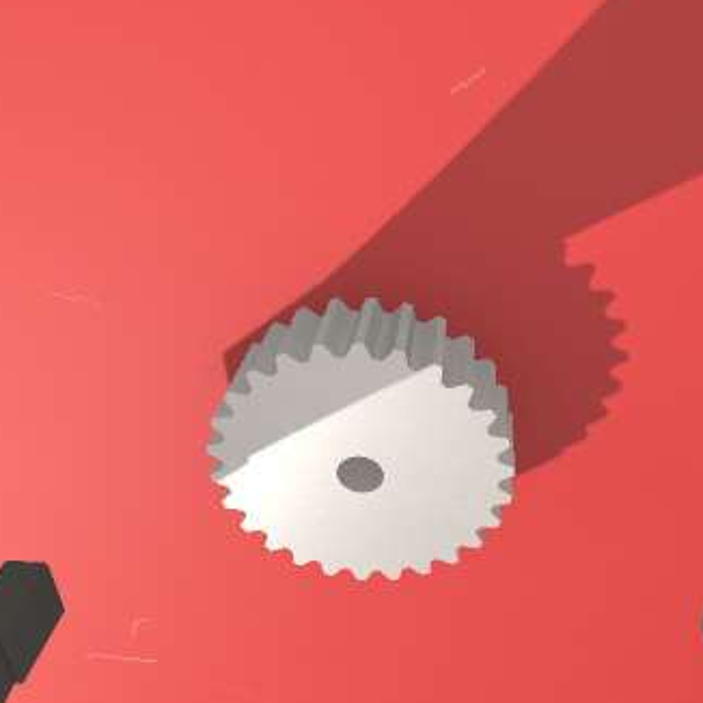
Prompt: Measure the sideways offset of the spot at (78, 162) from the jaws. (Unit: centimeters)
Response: left 4 cm

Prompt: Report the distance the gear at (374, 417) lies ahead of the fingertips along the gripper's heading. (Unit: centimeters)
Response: 1 cm

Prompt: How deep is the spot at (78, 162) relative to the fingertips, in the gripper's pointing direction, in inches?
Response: 1 in

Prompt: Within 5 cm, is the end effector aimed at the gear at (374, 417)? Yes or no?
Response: yes

